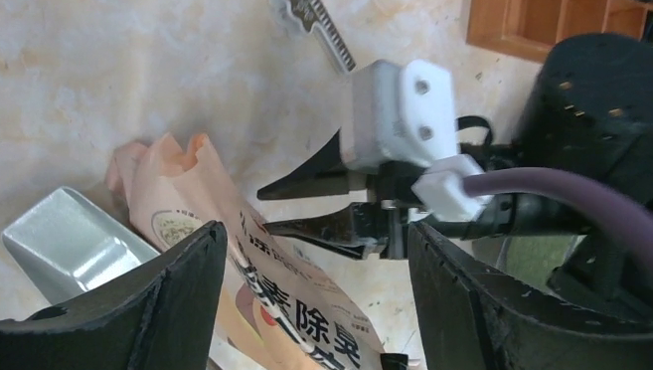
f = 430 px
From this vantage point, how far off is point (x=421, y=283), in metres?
0.131 meters
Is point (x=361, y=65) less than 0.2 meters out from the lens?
No
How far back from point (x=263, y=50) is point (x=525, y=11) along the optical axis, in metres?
0.140 meters
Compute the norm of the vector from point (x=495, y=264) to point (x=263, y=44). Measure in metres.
0.333 meters
